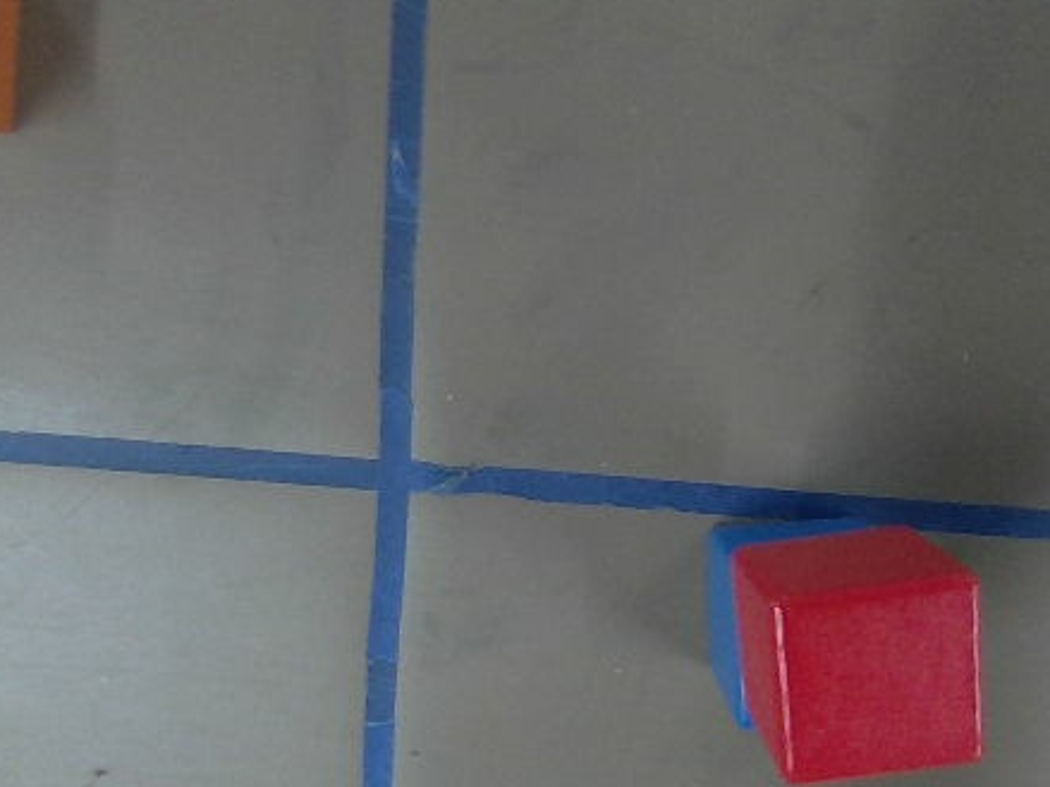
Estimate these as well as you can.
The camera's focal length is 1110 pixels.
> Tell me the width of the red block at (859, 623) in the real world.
0.058 meters
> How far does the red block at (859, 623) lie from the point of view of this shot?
0.261 meters
